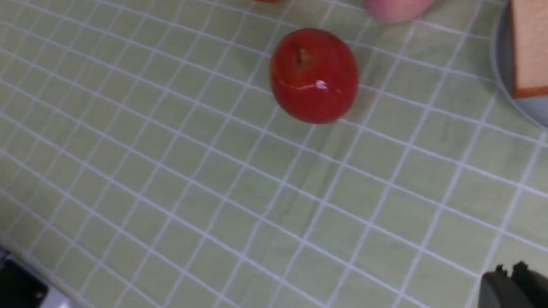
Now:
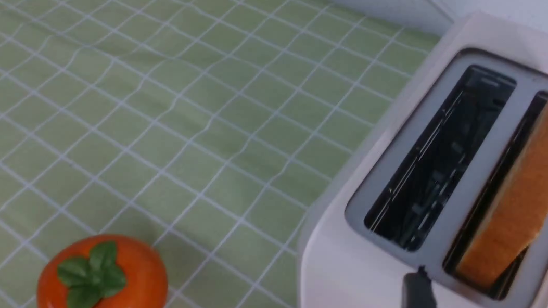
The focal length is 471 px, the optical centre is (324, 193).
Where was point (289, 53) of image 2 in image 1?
out of view
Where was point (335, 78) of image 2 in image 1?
out of view
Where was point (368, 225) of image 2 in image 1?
out of view
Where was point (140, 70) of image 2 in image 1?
out of view
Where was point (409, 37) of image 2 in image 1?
out of view
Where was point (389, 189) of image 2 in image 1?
out of view
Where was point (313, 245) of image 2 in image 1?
out of view
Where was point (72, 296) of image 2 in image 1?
out of view
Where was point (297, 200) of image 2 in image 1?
out of view
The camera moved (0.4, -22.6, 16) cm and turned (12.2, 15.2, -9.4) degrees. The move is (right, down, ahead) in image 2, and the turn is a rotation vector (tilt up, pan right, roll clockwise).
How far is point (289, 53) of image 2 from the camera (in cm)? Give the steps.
In image 1: out of view, so can't triangulate
Depth by eye ≈ 55.8 cm
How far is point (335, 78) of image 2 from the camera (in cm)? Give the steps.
In image 1: out of view, so can't triangulate
Depth by eye ≈ 53.3 cm
